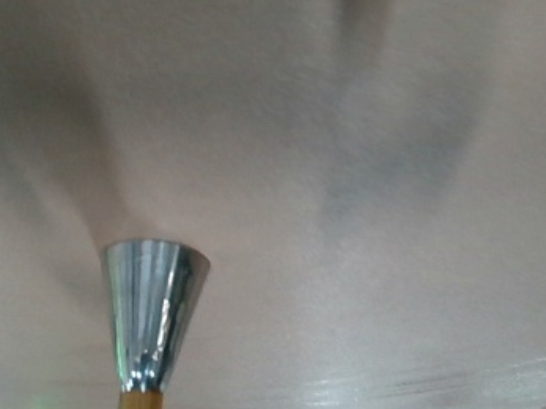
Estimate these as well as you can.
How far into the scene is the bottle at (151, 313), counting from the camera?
I'd estimate 203mm.
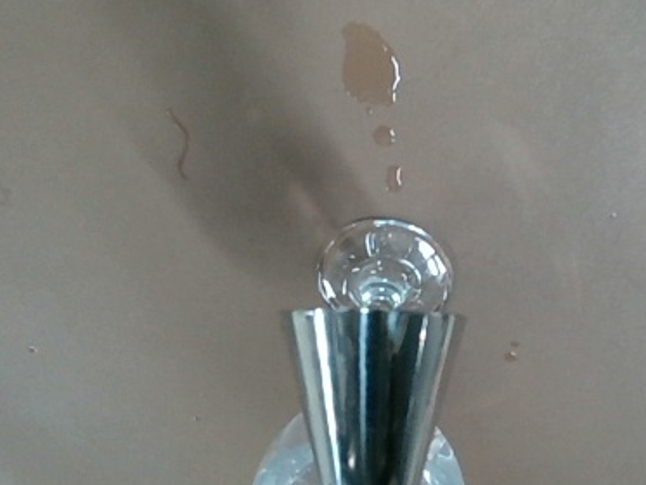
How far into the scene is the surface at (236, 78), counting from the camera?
I'd estimate 300mm.
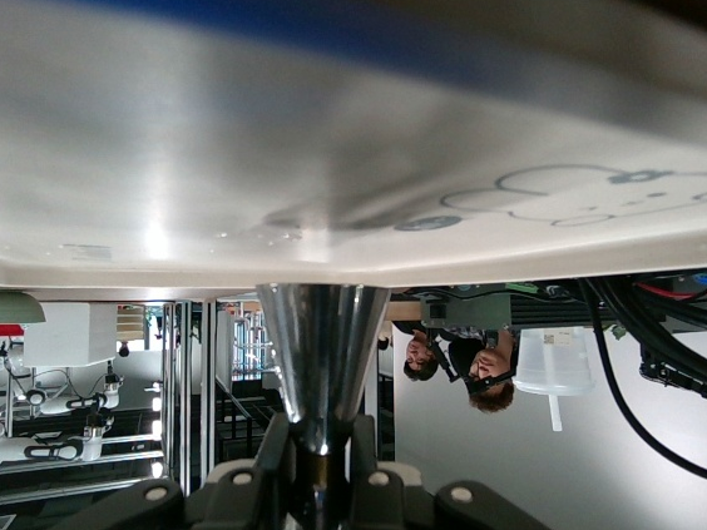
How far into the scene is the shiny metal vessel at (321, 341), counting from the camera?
I'd estimate 122mm.
